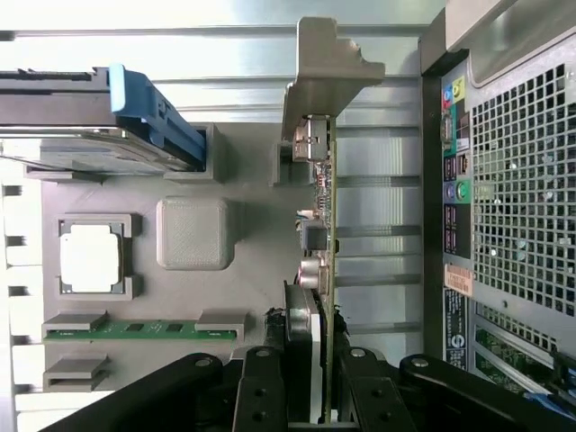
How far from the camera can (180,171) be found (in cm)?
23.6

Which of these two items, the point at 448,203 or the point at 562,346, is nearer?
the point at 562,346

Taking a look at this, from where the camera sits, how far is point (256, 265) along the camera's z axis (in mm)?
278

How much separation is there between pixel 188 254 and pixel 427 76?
0.23 m

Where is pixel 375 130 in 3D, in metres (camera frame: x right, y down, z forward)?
(0.070, -0.072, 0.281)

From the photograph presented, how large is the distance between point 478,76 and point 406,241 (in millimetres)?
128

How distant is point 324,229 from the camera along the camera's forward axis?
0.14 meters

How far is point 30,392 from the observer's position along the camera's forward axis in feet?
0.94

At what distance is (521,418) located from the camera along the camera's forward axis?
0.252 ft

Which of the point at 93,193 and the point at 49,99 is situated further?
the point at 93,193

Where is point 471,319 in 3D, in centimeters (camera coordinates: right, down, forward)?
(14.1, 7.6, 26.9)

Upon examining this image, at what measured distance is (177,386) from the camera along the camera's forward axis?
0.291 ft

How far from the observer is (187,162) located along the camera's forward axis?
0.21 m

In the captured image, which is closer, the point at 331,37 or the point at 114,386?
the point at 331,37

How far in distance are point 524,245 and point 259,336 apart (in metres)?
0.19

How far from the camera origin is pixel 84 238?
0.26 meters

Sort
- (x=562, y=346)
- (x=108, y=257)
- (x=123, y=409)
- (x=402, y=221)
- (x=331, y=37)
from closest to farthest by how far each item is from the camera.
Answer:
(x=123, y=409) → (x=331, y=37) → (x=562, y=346) → (x=108, y=257) → (x=402, y=221)

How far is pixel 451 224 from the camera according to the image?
25.5cm

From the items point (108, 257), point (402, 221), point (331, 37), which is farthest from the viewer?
point (402, 221)

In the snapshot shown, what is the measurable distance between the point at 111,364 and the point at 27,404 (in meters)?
0.08

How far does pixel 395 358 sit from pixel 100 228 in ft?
0.82

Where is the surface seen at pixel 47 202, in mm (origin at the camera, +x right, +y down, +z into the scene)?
(-186, -13, 271)

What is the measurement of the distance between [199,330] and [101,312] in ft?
0.27
